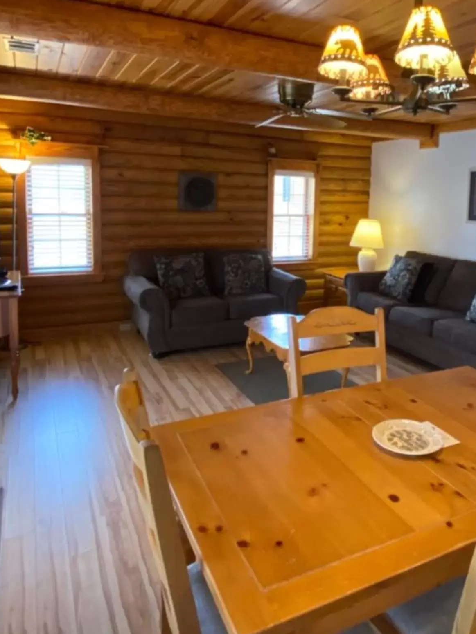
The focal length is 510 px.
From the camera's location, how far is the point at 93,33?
96.6 inches

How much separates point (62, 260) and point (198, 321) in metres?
1.70

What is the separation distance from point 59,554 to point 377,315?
67.5 inches

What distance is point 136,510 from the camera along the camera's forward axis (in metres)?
2.76

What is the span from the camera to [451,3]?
2.04 metres

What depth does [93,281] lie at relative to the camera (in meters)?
5.73

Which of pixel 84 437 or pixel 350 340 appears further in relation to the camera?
pixel 84 437

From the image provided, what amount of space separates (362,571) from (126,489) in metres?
1.99

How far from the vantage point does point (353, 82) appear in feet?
6.12

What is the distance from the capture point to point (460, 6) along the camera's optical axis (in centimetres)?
207

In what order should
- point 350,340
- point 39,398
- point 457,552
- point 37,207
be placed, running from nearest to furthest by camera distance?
point 457,552 → point 350,340 → point 39,398 → point 37,207

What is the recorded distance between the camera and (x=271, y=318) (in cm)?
458

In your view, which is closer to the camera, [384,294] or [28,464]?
[28,464]

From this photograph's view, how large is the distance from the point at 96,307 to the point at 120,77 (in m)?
2.56

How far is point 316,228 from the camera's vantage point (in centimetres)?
663

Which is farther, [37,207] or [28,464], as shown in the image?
[37,207]

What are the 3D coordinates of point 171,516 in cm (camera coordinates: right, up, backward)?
(-13, -41, -118)

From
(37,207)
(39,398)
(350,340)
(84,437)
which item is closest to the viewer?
(350,340)

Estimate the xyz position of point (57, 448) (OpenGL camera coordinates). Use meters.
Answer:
(-1.05, -0.75, -3.40)

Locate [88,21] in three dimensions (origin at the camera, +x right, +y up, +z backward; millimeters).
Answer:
(-720, 1452, -2418)

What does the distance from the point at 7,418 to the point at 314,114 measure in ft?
9.57

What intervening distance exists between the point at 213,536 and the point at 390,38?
272cm

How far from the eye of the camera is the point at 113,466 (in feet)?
10.4
